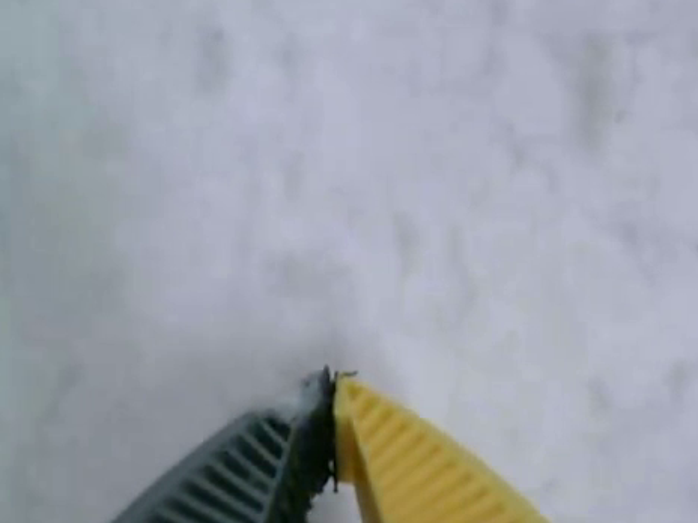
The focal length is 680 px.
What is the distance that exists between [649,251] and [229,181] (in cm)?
9.1

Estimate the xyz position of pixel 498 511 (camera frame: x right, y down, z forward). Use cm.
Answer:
(2.0, 3.4, 9.1)

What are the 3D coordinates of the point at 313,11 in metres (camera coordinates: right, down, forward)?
(-0.008, -0.057, 0.157)

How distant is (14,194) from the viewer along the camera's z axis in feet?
0.555

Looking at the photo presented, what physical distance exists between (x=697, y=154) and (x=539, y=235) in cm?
3.4

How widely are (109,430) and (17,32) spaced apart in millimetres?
102

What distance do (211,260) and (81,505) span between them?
0.062 metres

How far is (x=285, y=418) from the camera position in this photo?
0.112 m

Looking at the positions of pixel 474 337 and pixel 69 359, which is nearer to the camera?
pixel 474 337

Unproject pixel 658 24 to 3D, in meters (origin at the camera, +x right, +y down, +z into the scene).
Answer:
(0.063, -0.049, 0.139)

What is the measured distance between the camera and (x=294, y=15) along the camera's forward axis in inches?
6.23

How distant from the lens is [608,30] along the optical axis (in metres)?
0.141

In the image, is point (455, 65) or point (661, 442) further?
point (455, 65)

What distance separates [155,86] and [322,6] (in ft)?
0.144

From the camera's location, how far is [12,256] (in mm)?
167

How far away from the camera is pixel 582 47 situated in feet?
0.466

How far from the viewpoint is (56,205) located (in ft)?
0.545

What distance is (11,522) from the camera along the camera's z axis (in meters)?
0.157

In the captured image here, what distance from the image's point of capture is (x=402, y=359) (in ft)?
0.464

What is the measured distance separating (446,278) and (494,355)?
0.061ft
